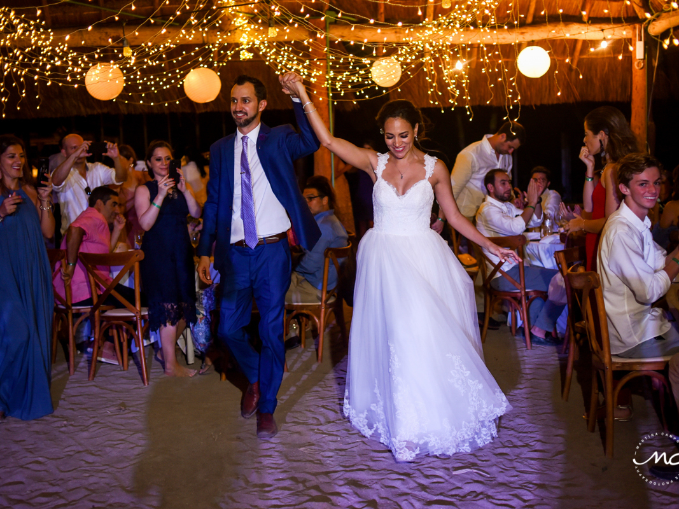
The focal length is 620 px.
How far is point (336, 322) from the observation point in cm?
506

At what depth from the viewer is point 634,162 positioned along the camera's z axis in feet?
9.74

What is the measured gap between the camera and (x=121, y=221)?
4.71 metres

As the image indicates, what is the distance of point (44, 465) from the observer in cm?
288

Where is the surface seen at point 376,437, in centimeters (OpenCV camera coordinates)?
(18, 90, 305)

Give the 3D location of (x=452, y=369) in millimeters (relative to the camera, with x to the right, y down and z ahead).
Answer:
(521, 531, 2861)

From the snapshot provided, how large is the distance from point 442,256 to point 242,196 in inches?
41.5

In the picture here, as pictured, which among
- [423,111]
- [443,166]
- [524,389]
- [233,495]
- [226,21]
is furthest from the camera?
[423,111]

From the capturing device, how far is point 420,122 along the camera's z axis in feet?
10.1

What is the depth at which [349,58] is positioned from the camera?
7.18 meters

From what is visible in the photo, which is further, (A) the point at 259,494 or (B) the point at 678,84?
(B) the point at 678,84

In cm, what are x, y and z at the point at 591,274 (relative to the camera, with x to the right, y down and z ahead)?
(111, 9, 272)

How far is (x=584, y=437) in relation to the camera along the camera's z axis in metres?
2.99

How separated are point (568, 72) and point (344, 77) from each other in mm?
3092

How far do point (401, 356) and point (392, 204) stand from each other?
0.73m

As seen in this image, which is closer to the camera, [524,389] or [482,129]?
[524,389]

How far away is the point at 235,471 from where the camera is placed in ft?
9.05

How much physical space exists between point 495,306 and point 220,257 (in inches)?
111

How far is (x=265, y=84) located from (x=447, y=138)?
3.31 meters

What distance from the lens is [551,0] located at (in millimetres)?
7145

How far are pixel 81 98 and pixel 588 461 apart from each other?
7624 millimetres

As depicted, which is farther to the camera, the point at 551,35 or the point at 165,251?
the point at 551,35

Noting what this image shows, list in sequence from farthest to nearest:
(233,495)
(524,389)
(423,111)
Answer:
(423,111) > (524,389) > (233,495)
